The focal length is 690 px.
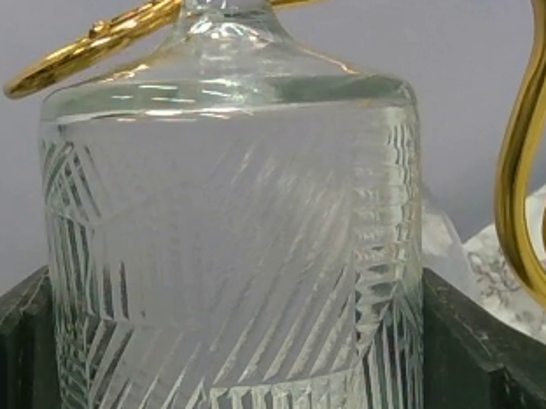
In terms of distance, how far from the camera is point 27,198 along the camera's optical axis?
574 millimetres

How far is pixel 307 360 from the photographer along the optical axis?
104 millimetres

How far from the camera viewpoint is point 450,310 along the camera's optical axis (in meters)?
0.12

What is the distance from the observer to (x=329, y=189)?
0.10 metres

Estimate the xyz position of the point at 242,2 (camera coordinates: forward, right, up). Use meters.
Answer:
(0.118, -0.005, 0.035)

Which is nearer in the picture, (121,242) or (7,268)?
(121,242)

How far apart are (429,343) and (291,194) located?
1.78 inches

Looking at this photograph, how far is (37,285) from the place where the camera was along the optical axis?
5.16 inches

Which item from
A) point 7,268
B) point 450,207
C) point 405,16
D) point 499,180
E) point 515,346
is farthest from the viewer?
point 450,207

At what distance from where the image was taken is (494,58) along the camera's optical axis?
2.313 ft

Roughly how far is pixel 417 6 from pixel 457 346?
61.1 cm

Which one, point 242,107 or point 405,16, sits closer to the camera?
point 242,107

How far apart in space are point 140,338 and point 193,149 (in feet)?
0.10

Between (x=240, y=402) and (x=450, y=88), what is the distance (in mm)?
635

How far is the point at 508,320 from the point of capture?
537mm

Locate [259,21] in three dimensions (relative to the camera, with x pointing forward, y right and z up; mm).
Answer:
(118, -2, 32)

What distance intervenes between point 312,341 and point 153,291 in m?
0.03

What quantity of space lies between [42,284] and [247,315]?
0.166 ft

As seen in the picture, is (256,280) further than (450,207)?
No

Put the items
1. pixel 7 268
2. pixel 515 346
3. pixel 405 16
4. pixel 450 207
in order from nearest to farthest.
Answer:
1. pixel 515 346
2. pixel 7 268
3. pixel 405 16
4. pixel 450 207

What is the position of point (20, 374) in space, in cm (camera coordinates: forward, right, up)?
(11.0, -4.1, -2.7)

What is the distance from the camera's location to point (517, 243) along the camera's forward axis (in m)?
0.20

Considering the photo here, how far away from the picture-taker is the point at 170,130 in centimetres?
10.0
